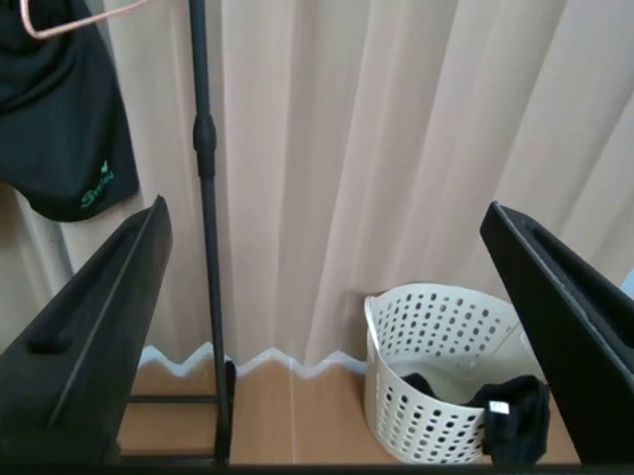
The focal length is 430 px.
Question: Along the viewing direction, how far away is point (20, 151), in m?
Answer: 0.654 m

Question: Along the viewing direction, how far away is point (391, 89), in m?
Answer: 0.824 m

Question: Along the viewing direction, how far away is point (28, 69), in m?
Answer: 0.627 m

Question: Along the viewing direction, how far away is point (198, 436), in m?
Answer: 1.107 m

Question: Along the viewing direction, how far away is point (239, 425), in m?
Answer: 1.145 m

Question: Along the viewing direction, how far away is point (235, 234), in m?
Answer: 0.966 m

